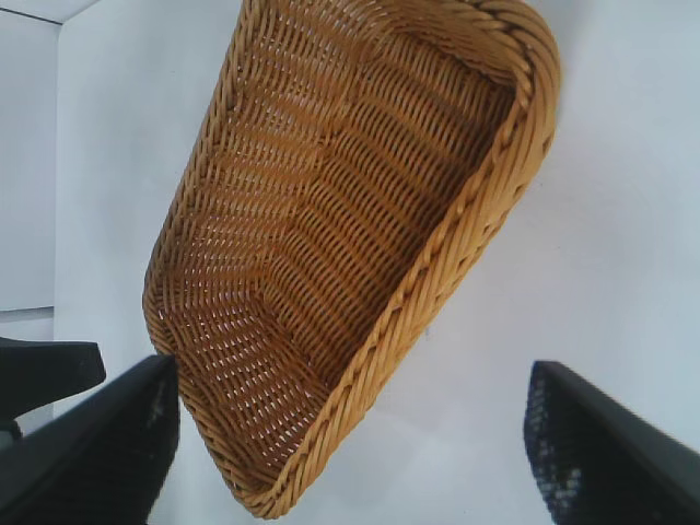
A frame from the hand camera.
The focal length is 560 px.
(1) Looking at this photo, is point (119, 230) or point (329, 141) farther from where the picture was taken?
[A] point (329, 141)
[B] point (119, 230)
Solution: [B]
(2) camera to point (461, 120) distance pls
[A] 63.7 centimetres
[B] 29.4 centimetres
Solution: [B]
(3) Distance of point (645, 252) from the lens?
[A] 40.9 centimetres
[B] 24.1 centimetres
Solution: [B]
